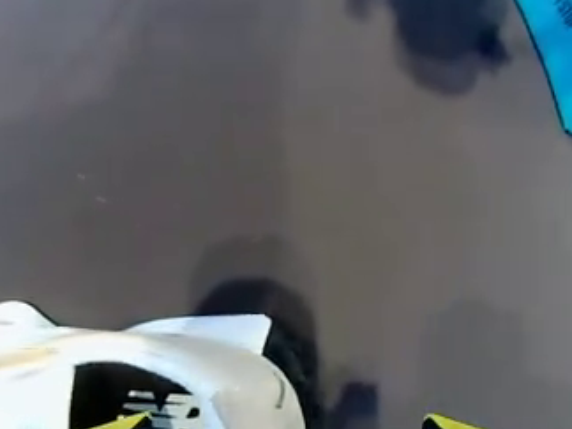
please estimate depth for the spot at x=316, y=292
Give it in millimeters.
About 202 millimeters.
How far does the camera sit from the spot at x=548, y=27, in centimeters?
24.3 centimeters from the camera.
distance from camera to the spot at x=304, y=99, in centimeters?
22.9 centimeters.
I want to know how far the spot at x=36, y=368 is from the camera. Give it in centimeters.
It's about 9.7 centimeters away.
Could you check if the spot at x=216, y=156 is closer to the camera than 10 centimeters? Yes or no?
No.
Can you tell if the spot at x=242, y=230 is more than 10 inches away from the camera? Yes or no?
No.
